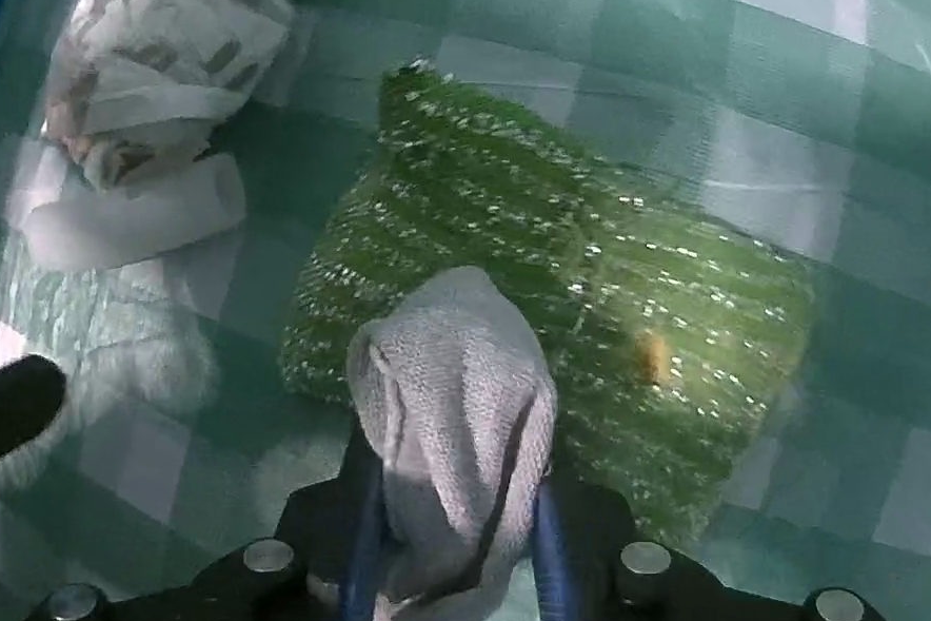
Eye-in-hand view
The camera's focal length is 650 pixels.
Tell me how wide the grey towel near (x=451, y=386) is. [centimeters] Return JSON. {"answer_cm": 2.7}
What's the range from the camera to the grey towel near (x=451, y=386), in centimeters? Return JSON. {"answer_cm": 10.1}
